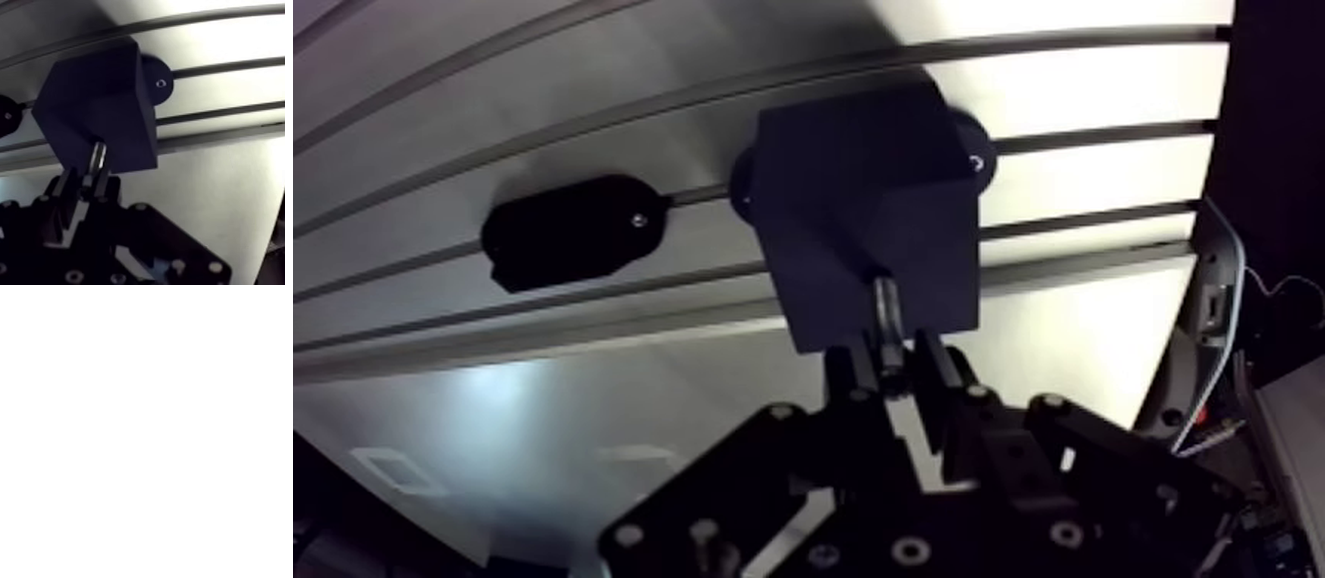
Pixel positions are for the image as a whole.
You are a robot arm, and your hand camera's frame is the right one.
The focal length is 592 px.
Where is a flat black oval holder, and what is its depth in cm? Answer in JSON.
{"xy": [570, 231], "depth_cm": 26.4}
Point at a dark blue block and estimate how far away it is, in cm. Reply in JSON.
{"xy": [865, 216], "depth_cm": 19.0}
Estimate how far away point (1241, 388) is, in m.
1.754
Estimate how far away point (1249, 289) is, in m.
1.572
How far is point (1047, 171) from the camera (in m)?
0.252
